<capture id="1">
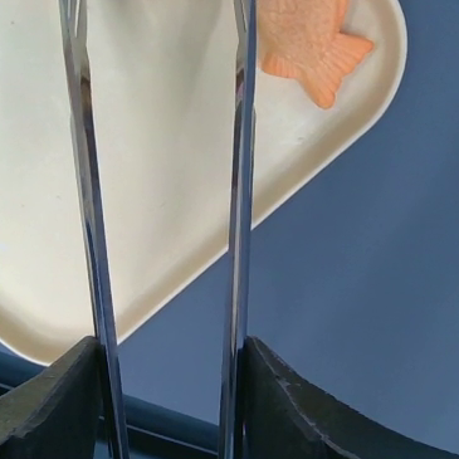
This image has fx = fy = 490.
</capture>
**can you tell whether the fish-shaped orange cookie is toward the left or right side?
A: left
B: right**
B

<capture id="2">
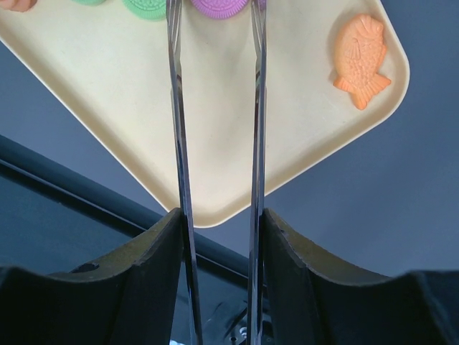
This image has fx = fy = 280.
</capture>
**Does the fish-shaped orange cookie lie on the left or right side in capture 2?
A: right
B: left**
A

